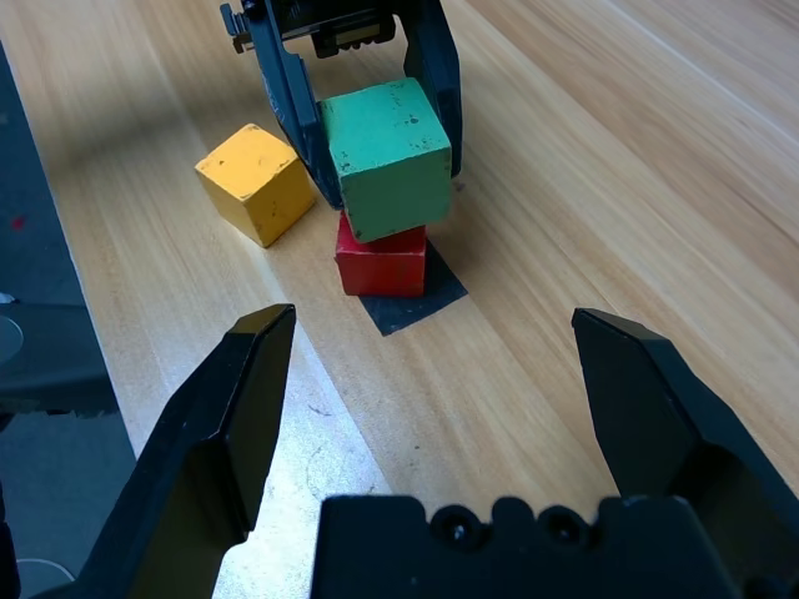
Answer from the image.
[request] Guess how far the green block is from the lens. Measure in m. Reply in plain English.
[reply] Around 0.181 meters.
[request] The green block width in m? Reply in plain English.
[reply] Something like 0.042 meters.
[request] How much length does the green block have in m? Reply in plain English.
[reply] I make the green block about 0.059 meters.
